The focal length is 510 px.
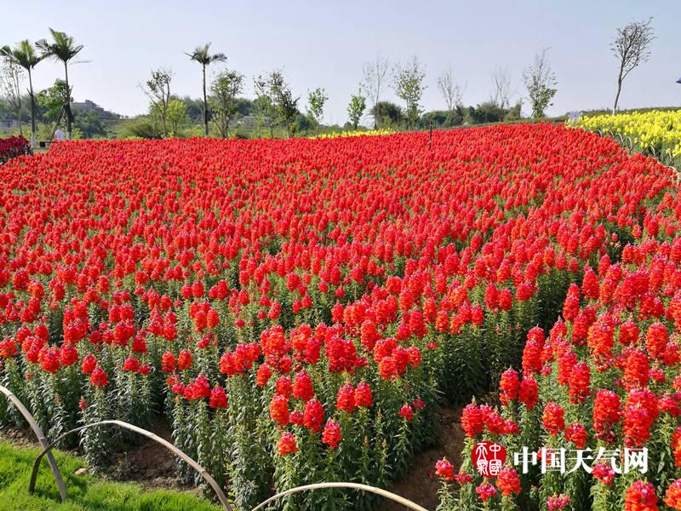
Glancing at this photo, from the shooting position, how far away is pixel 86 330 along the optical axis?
6785 millimetres

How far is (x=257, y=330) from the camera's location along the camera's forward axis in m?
7.36

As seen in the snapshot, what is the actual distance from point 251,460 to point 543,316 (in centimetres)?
498

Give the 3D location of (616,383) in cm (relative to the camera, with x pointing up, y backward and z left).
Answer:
(-109, -440, -236)

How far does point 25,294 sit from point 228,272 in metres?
3.58

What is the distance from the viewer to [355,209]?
43.0 feet

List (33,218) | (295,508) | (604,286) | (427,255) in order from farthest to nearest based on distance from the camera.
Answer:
(33,218)
(427,255)
(604,286)
(295,508)

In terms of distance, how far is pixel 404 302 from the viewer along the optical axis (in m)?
6.43

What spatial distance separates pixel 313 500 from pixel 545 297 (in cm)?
498

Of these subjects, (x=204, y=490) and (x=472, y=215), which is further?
(x=472, y=215)

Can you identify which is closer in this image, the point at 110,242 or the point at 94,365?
the point at 94,365

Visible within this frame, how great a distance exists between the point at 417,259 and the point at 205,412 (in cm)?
528

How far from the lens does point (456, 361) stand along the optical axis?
20.3 ft

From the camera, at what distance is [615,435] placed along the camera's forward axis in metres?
3.86

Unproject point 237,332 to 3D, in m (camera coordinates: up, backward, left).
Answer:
(-1.06, -7.08, 1.42)

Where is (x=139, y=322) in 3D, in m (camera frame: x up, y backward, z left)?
(-1.12, -8.66, 3.39)

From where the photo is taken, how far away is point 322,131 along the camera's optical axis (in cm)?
7050

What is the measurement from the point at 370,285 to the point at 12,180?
1753 centimetres

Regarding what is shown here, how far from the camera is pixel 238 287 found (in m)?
9.83

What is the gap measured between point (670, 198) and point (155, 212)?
12510mm

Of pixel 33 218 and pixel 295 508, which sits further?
pixel 33 218

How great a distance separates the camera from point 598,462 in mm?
3846

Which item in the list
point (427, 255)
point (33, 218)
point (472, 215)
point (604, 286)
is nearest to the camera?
point (604, 286)
